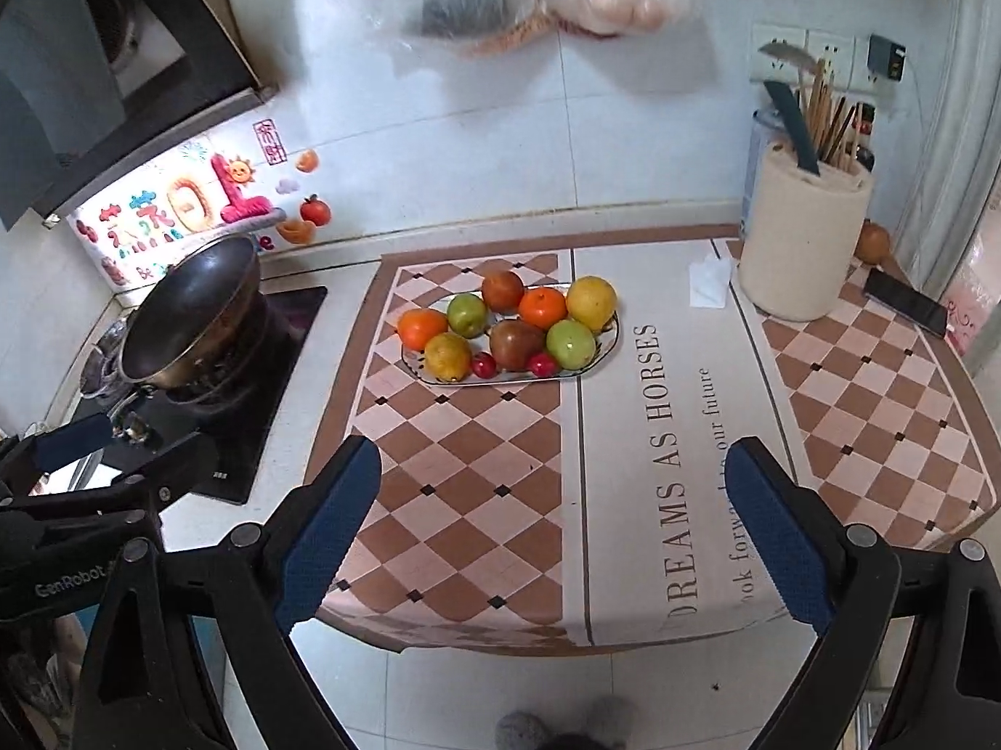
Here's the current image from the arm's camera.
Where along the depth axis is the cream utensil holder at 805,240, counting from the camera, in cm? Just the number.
46.1
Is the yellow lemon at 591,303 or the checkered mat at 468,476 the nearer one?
checkered mat
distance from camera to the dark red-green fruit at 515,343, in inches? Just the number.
19.6
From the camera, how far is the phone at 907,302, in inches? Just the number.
20.7
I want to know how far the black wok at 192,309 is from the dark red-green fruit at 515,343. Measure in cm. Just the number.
59.4
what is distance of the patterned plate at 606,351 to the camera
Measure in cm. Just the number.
52.7
